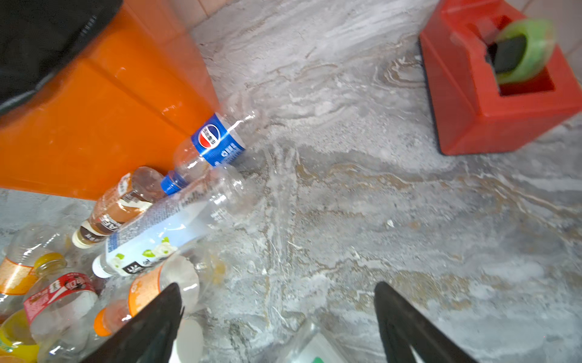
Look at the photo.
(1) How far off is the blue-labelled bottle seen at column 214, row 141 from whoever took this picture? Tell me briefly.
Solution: Maybe 23.3 cm.
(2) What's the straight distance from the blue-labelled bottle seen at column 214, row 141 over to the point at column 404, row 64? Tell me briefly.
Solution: The distance is about 24.6 cm.
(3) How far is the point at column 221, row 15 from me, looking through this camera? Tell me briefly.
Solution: Close to 39.2 cm.
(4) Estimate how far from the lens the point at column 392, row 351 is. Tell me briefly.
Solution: It's about 8.0 cm away.
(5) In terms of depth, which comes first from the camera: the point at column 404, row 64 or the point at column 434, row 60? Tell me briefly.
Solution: Looks like the point at column 434, row 60.
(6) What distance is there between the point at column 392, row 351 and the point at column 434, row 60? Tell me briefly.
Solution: 25.1 cm or so.
